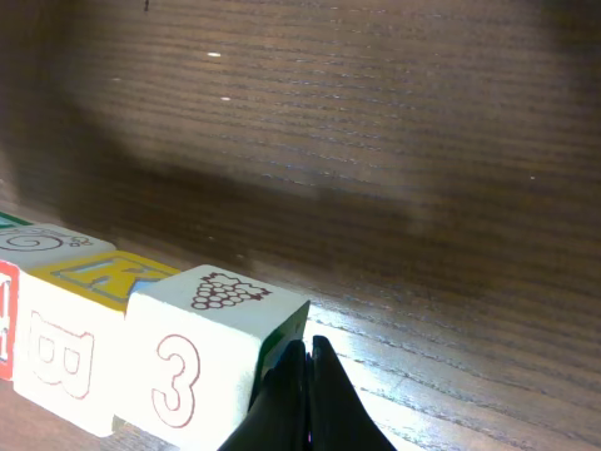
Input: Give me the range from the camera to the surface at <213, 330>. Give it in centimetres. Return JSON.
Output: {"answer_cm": 7.9}
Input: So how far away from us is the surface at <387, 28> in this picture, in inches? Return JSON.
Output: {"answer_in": 5.2}
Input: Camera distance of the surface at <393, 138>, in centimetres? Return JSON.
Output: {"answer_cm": 13.2}
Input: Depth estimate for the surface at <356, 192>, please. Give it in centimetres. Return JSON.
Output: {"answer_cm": 13.6}
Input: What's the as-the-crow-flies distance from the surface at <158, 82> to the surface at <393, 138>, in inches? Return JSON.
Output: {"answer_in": 3.6}
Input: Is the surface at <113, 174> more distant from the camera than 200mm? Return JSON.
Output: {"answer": false}
